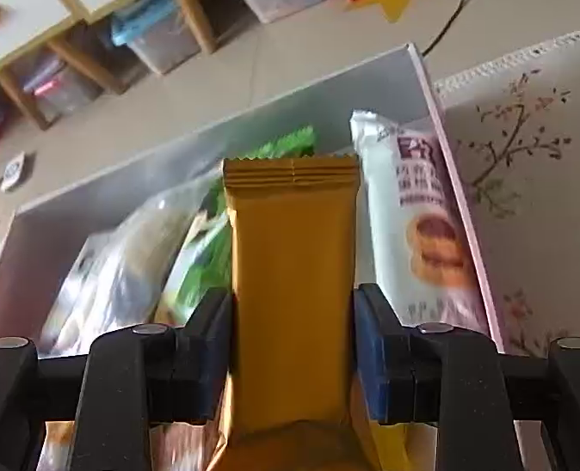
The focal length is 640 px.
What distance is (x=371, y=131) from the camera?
271 mm

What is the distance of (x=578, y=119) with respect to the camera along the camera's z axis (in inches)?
10.28

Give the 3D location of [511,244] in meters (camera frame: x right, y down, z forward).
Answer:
(0.088, 0.005, 0.247)

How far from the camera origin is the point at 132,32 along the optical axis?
1.110 metres

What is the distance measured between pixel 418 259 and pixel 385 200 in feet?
0.108

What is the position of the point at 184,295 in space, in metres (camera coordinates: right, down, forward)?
(-0.040, 0.023, 0.245)

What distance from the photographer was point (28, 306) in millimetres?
340

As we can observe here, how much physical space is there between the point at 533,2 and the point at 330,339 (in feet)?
2.679

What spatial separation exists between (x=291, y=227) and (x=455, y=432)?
0.058m

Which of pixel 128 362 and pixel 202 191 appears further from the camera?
pixel 202 191

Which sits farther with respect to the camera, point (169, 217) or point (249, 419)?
point (169, 217)

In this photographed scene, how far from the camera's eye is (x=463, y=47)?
2.672ft

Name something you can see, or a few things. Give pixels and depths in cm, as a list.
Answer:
- gold bar (292, 284): 12.0 cm

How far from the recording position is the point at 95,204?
0.349 metres

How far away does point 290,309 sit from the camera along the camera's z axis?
12.0 centimetres

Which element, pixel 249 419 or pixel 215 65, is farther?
pixel 215 65

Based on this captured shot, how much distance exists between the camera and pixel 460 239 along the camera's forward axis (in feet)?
0.735
